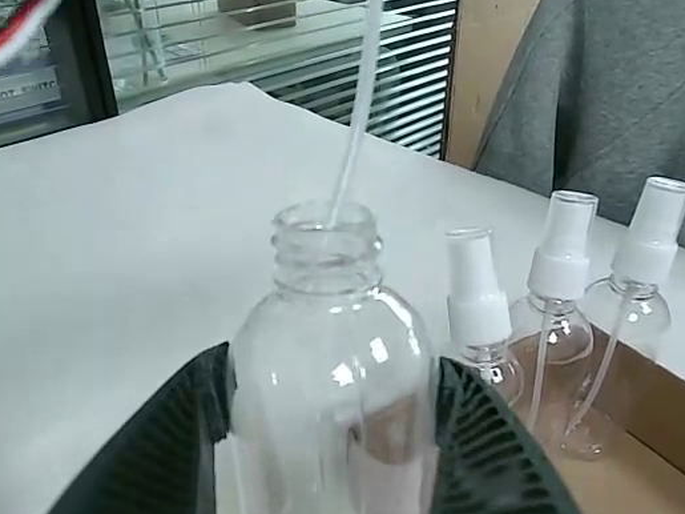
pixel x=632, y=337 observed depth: 30.1 centimeters.
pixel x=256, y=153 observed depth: 66.6 centimeters.
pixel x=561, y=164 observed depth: 65.0 centimeters.
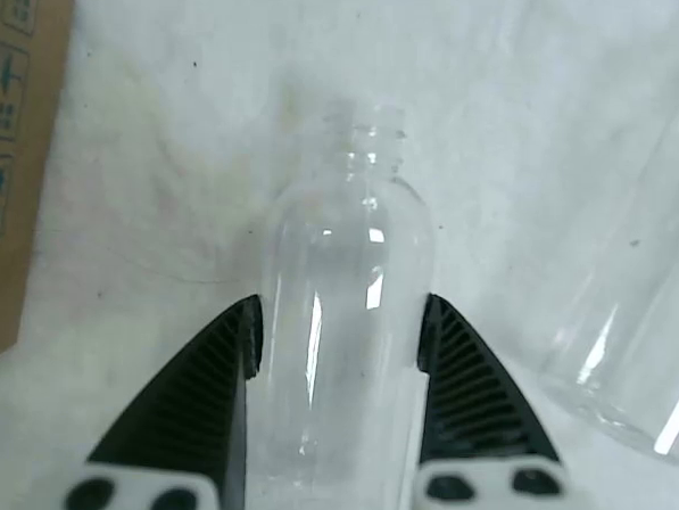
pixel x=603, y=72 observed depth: 13.5 centimeters.
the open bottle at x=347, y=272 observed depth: 14.3 centimeters.
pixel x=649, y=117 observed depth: 13.3 centimeters.
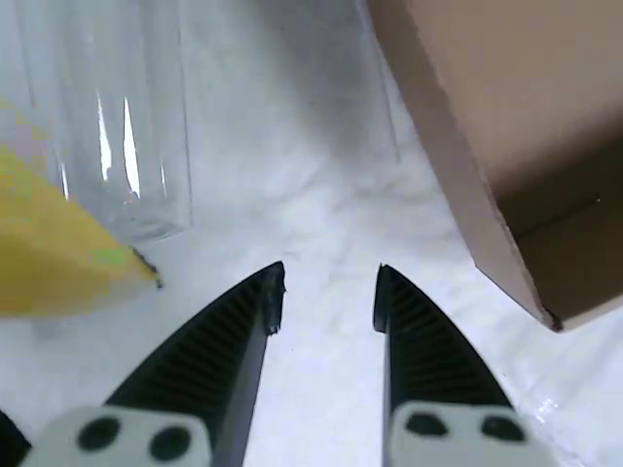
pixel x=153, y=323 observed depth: 17.6 centimeters.
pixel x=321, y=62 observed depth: 15.5 centimeters.
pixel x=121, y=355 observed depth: 17.8 centimeters.
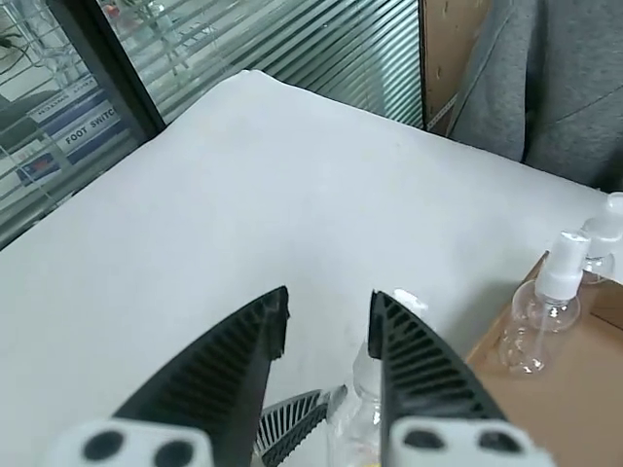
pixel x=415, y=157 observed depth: 48.9 centimeters.
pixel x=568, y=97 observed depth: 40.0 centimeters.
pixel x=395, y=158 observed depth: 49.5 centimeters.
